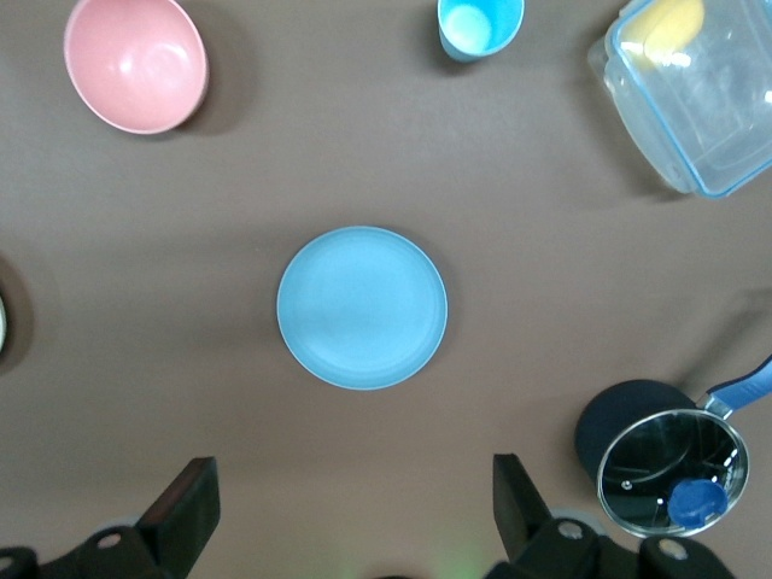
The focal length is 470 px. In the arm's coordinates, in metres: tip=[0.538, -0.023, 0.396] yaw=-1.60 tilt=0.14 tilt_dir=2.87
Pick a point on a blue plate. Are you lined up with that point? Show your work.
Blue plate: pixel (363, 300)
Where the gripper would land: (387, 256)
Gap right in the picture ≈ -0.029 m
Gap up in the picture ≈ -0.055 m
Picture right, in the arm's axes = (cos(yaw), sin(yaw)) = (cos(-1.60), sin(-1.60)) = (-0.029, -1.000)
Picture up, in the arm's axes = (-sin(yaw), cos(yaw)) = (1.000, -0.029)
Move = gap right * picture right + gap up * picture up = -0.029 * (-0.029, -1.000) + (-0.055) * (1.000, -0.029) = (-0.054, 0.031) m
Target = tip + move = (0.538, -0.023) + (-0.054, 0.031) = (0.484, 0.008) m
Distance to move = sqrt((-0.054)^2 + 0.031^2) = 0.062 m
Lined up (within 0.02 m)? 0.062 >= 0.02, so no
